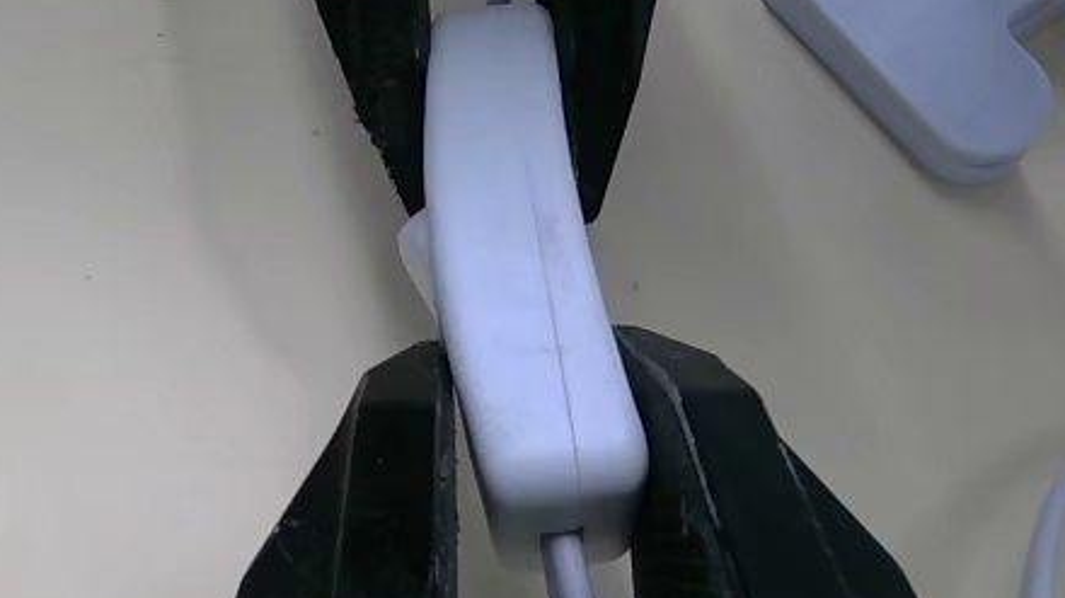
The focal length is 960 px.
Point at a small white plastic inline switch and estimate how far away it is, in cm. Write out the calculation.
Pixel: (492, 250)
Edges: (437, 308), (593, 273)
Apparent size = √((593 - 437)² + (308 - 273)²) = 160 px
True size ≈ 1.5 cm
Depth = focal length · true size / apparent size = 960 · 1.5 / 160 = 9.0 cm
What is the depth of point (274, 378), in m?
0.157
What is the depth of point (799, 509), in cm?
6.9
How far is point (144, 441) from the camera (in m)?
0.149
